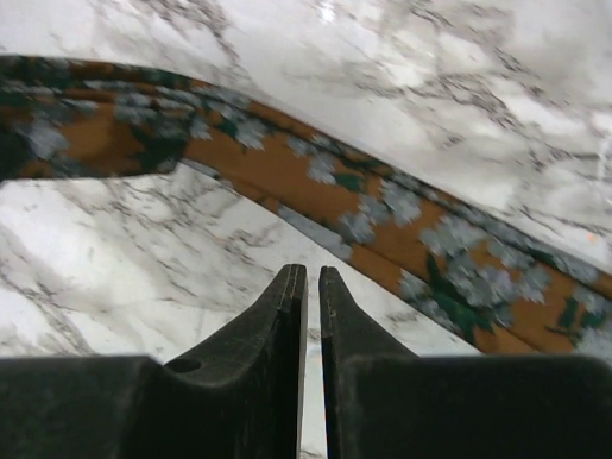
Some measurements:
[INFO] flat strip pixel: column 421, row 244
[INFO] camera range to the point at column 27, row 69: 173 mm
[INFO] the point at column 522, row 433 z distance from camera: 30 mm
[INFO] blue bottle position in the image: no blue bottle visible
